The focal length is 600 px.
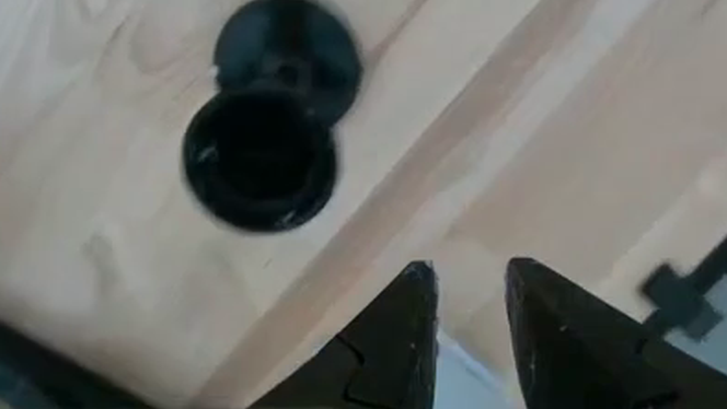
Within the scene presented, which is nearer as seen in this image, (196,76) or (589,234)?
(196,76)

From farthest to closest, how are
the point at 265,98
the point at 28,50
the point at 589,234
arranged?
the point at 589,234 → the point at 28,50 → the point at 265,98

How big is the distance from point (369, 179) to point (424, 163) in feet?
0.099

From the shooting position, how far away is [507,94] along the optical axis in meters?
0.302

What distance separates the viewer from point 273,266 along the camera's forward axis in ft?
1.060

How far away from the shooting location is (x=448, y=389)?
1.151ft

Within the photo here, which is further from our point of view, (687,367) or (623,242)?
(623,242)

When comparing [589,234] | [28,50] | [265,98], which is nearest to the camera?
[265,98]

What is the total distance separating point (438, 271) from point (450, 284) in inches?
0.42

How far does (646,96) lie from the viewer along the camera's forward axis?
30.9 centimetres

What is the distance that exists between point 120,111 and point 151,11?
0.049 metres

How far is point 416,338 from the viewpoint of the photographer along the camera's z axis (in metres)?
0.075

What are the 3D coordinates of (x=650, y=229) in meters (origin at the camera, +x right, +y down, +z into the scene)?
(0.169, 0.015, 0.337)

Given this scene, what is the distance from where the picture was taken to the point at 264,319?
0.334 metres

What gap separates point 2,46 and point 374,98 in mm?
168

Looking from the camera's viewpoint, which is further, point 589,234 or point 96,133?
point 589,234

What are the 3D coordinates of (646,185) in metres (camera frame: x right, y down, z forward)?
(0.162, -0.011, 0.327)

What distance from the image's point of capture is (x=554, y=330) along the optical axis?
0.077 m

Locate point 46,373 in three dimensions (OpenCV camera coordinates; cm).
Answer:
(-15.6, 8.3, 31.1)

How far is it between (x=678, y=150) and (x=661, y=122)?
0.021 meters

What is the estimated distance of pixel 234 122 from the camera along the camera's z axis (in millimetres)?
131

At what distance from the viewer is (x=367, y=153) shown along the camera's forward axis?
306 mm

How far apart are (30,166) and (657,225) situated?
1.095ft
